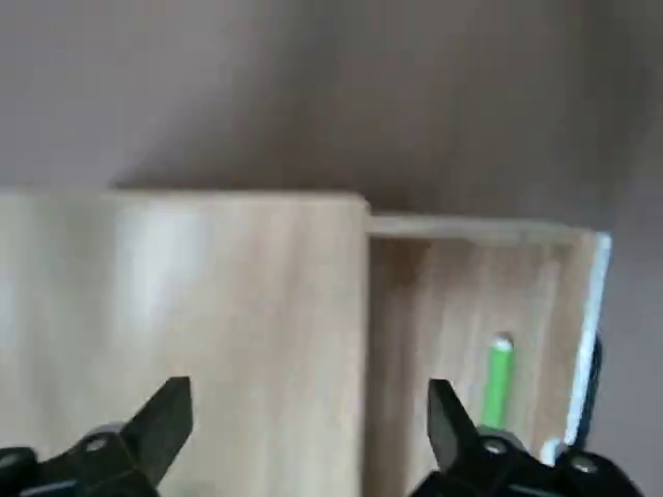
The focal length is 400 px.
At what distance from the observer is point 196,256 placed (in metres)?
0.220

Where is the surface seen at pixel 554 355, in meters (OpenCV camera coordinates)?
(0.150, 0.069, 0.271)

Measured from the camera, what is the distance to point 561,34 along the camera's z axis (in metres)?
0.394

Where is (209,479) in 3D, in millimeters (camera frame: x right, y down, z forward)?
(-75, 137, 241)

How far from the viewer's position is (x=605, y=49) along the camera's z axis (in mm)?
395

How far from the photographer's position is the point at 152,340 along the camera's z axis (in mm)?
228

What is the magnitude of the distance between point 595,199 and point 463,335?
0.214 metres

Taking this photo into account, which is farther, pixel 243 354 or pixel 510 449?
pixel 243 354

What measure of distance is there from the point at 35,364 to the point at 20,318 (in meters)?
0.029

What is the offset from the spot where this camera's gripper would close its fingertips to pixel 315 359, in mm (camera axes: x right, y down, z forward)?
(-2, 9, 71)

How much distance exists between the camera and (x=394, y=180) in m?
0.418

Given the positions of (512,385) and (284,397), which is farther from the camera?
(512,385)

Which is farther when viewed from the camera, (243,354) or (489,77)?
(489,77)

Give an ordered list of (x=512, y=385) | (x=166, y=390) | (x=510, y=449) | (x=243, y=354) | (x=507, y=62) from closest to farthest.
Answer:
1. (x=510, y=449)
2. (x=166, y=390)
3. (x=243, y=354)
4. (x=512, y=385)
5. (x=507, y=62)

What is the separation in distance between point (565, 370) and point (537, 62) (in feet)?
1.002

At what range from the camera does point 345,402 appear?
0.230 meters

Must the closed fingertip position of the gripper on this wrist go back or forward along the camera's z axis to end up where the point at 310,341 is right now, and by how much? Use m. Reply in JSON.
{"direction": "forward", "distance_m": 0.070}

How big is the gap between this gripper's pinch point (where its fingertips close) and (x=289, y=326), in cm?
7.1

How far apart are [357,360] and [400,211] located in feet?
0.755

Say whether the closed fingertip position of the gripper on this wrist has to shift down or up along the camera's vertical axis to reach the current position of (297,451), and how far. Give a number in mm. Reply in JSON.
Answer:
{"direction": "down", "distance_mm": 66}

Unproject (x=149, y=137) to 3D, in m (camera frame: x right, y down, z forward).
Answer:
(-0.190, -0.122, 0.415)

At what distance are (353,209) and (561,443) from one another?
0.204 m

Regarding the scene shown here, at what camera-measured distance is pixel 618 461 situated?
46.6 centimetres

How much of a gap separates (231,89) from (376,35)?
15.5cm

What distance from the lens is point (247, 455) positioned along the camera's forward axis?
0.780 feet

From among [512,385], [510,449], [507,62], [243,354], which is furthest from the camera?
[507,62]

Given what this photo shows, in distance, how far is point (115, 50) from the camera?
1.318 ft
